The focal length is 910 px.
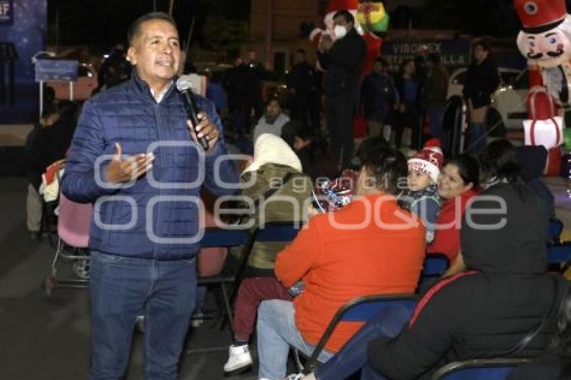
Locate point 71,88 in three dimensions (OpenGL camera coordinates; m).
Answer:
(-3.51, 1.66, -14.90)

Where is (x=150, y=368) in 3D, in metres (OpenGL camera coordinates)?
(-0.53, -0.70, -3.58)

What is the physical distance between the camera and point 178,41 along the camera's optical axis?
3437 mm

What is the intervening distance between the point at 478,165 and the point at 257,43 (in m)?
32.9

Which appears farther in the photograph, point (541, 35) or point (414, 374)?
point (541, 35)

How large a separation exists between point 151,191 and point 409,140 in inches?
537

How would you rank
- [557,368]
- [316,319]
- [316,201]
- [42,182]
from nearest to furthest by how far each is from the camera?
1. [557,368]
2. [316,319]
3. [316,201]
4. [42,182]

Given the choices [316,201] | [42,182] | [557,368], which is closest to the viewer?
[557,368]

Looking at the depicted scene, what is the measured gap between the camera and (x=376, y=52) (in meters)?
12.9

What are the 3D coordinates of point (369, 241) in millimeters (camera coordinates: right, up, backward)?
(355, -220, -3869)

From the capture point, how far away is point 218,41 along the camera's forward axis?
4723 cm

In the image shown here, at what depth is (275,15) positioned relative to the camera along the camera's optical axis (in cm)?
3716

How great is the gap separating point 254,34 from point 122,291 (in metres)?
36.4

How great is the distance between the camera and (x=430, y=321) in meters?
3.05

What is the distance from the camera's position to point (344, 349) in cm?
370

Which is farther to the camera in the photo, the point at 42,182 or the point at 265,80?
the point at 265,80

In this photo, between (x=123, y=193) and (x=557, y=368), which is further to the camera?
(x=123, y=193)

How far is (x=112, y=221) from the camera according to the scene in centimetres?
334

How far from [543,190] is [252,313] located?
2.17 m

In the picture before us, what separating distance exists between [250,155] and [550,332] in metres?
6.22

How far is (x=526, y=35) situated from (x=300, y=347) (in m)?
5.15

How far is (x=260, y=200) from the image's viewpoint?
19.1 ft

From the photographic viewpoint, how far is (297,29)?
36.9 m
